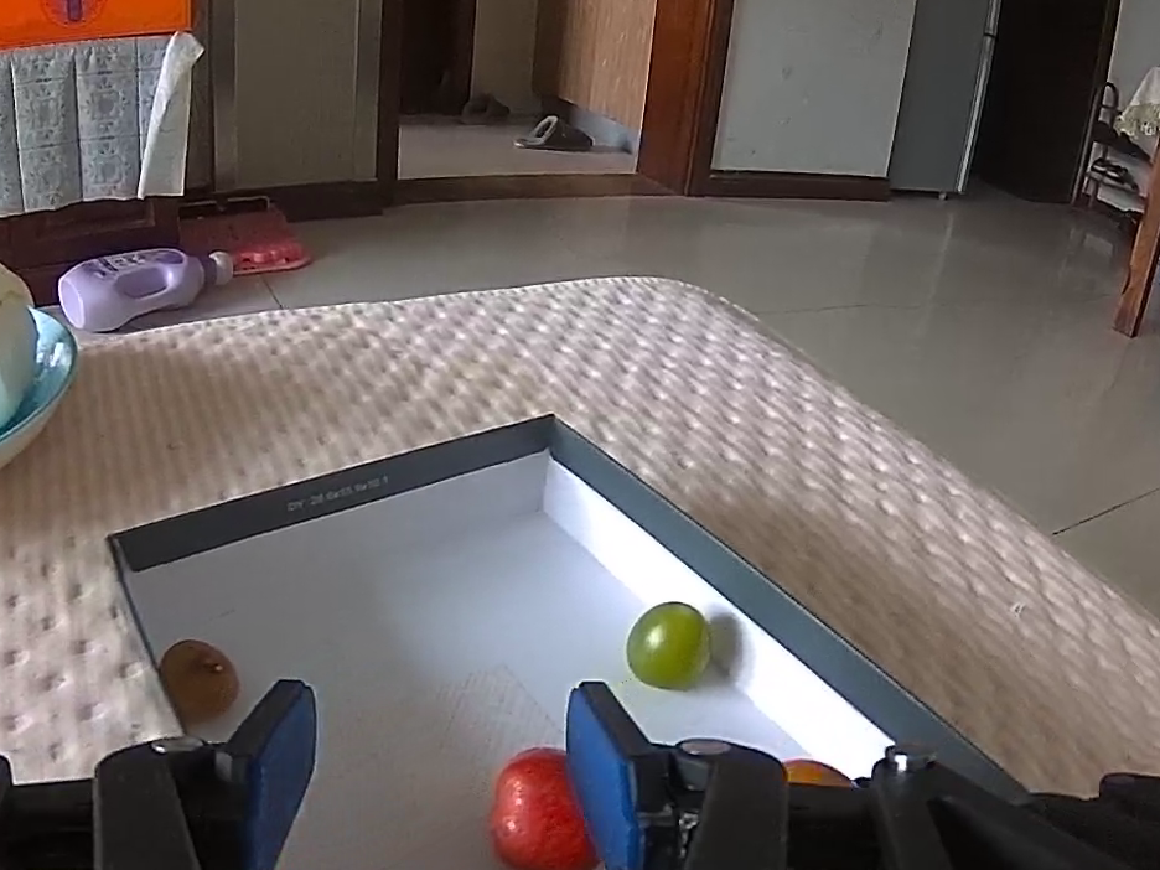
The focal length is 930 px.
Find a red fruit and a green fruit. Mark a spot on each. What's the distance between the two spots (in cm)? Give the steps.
Red fruit: pixel (538, 826), depth ≈ 21.4 cm
Green fruit: pixel (668, 647), depth ≈ 27.6 cm
Gap across the image ≈ 5.7 cm
Depth gap = 27.6 − 21.4 = 6.2 cm
Straight-line distance = √(gap across the image² + depth gap²) = √(5.7² + 6.2²) = 8.4 cm
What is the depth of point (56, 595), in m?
0.314
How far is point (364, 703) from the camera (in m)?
0.278
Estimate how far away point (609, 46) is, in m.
2.938
